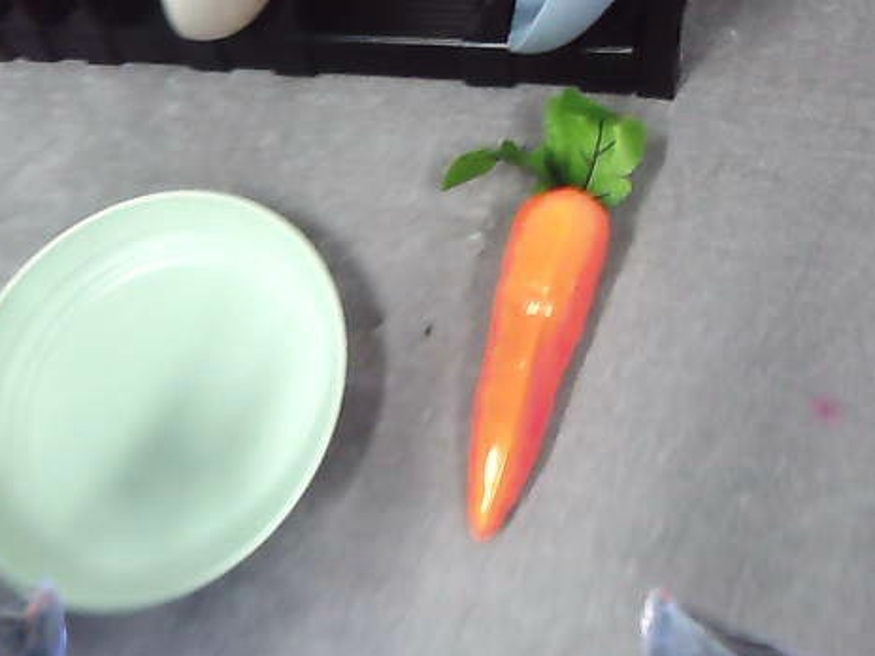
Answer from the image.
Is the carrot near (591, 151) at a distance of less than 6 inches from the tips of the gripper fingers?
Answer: no
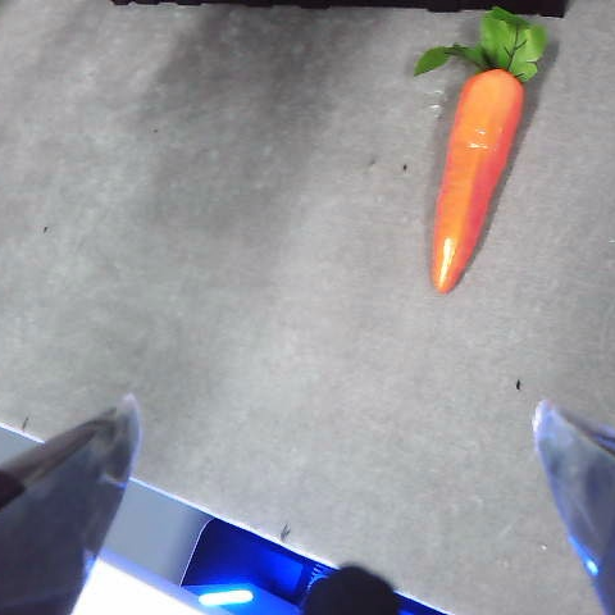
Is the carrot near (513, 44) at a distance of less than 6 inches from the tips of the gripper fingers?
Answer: no
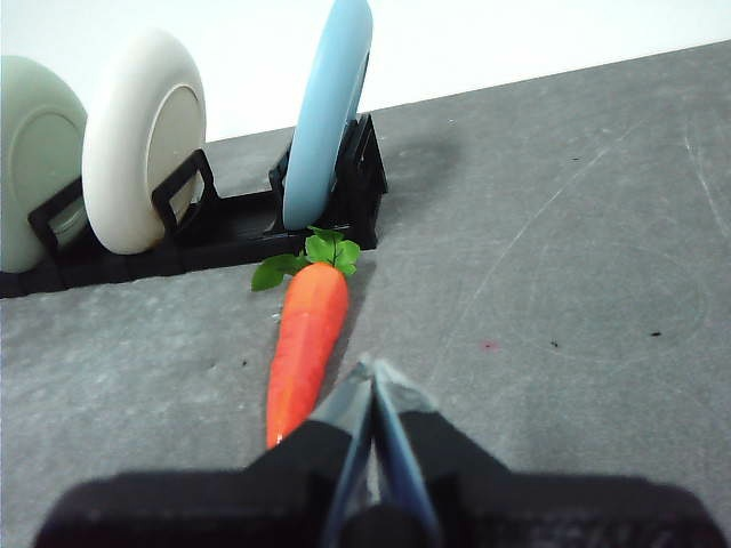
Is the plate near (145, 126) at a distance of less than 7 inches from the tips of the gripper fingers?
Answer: no
